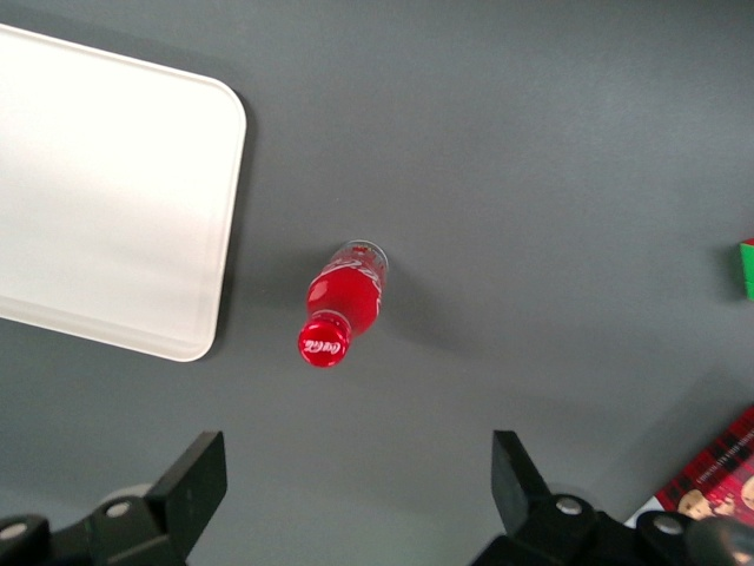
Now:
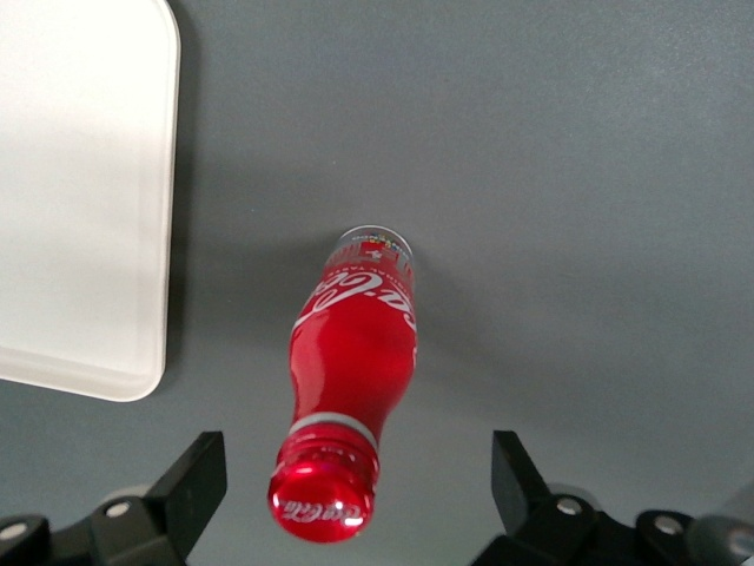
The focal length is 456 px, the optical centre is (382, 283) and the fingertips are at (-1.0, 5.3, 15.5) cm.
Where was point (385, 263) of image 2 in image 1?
[366, 258]
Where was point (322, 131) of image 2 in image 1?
[330, 179]
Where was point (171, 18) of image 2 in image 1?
[244, 112]
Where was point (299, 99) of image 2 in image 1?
[317, 160]
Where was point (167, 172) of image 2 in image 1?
[231, 203]
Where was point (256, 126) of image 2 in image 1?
[288, 175]
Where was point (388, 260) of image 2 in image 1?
[368, 257]
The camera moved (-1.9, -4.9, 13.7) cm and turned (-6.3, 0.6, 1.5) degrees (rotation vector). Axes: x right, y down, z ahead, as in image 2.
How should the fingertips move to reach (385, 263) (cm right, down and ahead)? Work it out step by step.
In image 1: (366, 258)
Lens distortion: small
Without the rotation = (366, 258) rotated by (6.3, -0.6, -1.5) degrees = (360, 208)
Shift in y = 208 - 263 = -55 px
Pixels from centre = 208 - 283 = -75 px
Depth = (focal length × move down - pixels from centre × move ahead) / shift = (456 × (-4.9) - (-75) × 13.7) / (-55) = (-2234.4 - (-1027.5)) / (-55) = -1206.9 / (-55) = 21.9 cm
Right of the camera = (x - centre x) × depth / focal length = (385 - 382) × 21.9 / 456 = 0.1 cm
Down from the camera = (y - centre y) × depth / focal length = (263 - 283) × 21.9 / 456 = -1.0 cm
Offset = (right, down, depth) - fingertips = (0.1, -1.0, 21.9) - (-1.0, 5.3, 15.5) = (1.1, -6.3, 6.4) cm
If I closed now, would that point be between the fingertips? no
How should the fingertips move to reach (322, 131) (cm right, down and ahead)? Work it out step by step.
In image 1: (330, 179)
Lens distortion: small
Without the rotation = (330, 179) rotated by (6.3, -0.6, -1.5) degrees = (320, 126)
Shift in y = 126 - 131 = -5 px, too small to triangulate
Depth ≈ 25.8 cm
Right of the camera = (x - centre x) × depth / focal length = (322 - 382) × 25.8 / 456 = -3.4 cm
Down from the camera = (y - centre y) × depth / focal length = (131 - 283) × 25.8 / 456 = -8.6 cm
Offset = (right, down, depth) - fingertips = (-3.4, -8.6, 25.8) - (-1.0, 5.3, 15.5) = (-2.4, -13.9, 10.3) cm
If I closed now, would that point be between the fingertips? no
